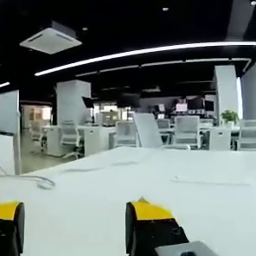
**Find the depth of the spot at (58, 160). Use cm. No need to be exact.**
~378 cm

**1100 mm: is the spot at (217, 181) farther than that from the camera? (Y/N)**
N

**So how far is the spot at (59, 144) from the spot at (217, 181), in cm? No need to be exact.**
~406 cm

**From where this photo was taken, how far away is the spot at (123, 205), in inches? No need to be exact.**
~16 in

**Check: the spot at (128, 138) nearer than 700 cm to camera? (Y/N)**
Y

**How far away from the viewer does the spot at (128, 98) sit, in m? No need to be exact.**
~4.47 m

